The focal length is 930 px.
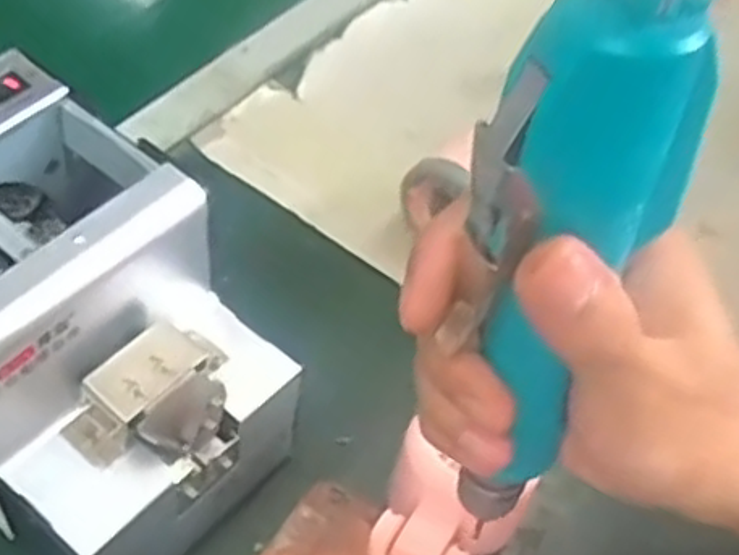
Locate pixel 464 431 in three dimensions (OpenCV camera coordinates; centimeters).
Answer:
(2.8, 4.6, 28.0)

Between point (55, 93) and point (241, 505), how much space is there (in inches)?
8.10

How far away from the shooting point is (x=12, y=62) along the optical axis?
1.297 feet

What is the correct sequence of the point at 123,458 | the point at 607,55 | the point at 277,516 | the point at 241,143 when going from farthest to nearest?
the point at 241,143 > the point at 277,516 > the point at 123,458 > the point at 607,55

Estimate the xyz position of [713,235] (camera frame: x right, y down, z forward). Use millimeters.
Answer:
(206, -24, 592)

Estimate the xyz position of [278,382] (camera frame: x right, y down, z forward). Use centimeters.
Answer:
(-3.9, 4.5, 39.5)

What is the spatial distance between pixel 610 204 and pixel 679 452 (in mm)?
80

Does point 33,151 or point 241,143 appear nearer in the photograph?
point 33,151

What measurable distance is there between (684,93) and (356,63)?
0.450m

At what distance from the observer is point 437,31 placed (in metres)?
0.663

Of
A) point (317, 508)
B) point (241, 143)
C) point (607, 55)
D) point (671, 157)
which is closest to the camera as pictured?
point (607, 55)

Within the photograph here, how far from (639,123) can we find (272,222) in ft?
1.173

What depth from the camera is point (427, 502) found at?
0.385m

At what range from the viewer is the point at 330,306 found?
0.509m

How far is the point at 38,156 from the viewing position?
39.9 centimetres

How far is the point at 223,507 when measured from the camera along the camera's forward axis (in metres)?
0.411

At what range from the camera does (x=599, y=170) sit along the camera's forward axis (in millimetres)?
223

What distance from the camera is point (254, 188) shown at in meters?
0.571

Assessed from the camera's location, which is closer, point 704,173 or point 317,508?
point 317,508

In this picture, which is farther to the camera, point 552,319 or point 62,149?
point 62,149

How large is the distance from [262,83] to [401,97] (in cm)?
9.3

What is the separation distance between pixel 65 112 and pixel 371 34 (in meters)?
0.310

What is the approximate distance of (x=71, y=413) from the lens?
1.186ft
